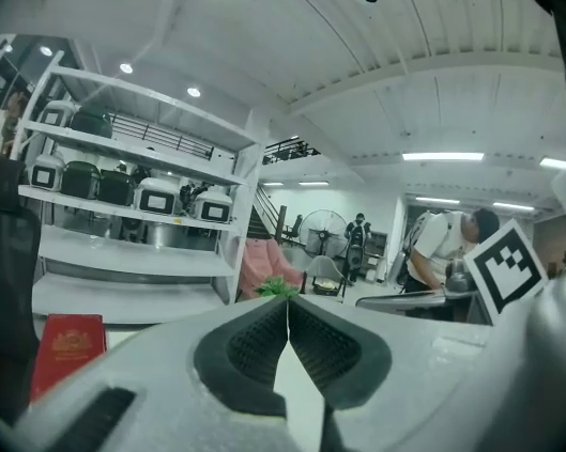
the point at 276,98 z-depth: 1.96 meters
the point at 293,107 camera range: 2.02 meters
depth to the point at 414,150: 2.30 meters
further back: the point at 262,123 or the point at 391,226: the point at 391,226
d_depth(the point at 338,277, the point at 169,117): 0.85 meters
point-to-point distance the point at 338,277–the point at 262,123: 2.27 meters
